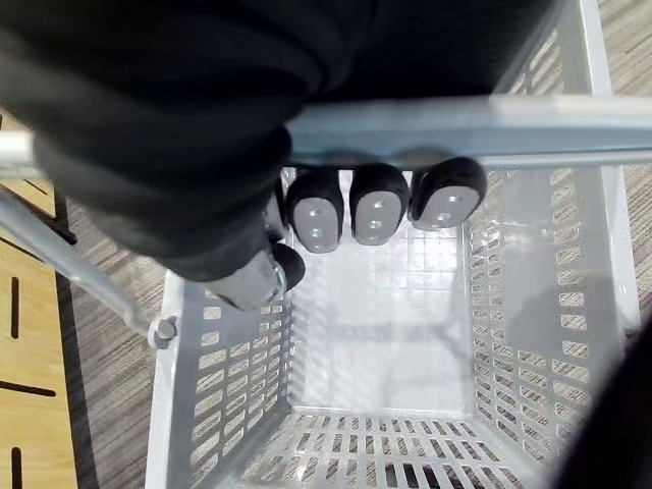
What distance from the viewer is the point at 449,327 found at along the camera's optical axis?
1.031ft

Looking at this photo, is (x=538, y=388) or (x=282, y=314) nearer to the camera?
(x=538, y=388)

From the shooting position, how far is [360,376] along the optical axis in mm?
315

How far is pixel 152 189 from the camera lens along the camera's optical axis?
0.049 m

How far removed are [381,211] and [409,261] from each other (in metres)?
0.248

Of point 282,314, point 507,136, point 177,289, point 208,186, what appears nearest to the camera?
point 208,186

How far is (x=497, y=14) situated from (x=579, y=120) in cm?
3.8

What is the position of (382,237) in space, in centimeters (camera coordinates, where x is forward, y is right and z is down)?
(10.8, 2.3, -0.7)

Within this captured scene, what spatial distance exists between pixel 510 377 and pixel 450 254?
12.6cm

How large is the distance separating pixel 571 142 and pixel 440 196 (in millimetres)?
33

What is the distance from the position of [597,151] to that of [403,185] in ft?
0.170

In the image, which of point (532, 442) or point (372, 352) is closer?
point (532, 442)

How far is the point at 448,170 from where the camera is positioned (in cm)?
8.2

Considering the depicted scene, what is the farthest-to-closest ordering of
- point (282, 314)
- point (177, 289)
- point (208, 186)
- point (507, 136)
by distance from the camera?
1. point (282, 314)
2. point (177, 289)
3. point (507, 136)
4. point (208, 186)

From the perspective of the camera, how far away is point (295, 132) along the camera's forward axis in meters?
0.075

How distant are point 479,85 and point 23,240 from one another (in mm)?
134

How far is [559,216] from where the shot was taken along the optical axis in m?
0.172

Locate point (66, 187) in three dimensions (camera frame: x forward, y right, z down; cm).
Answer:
(5.1, -4.2, -1.1)

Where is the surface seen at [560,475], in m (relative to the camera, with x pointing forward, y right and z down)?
(0.172, 0.138, 0.124)

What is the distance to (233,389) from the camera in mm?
220

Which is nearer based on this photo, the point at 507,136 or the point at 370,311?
the point at 507,136

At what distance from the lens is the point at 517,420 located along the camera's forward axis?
0.233 metres

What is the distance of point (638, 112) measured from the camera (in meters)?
0.071
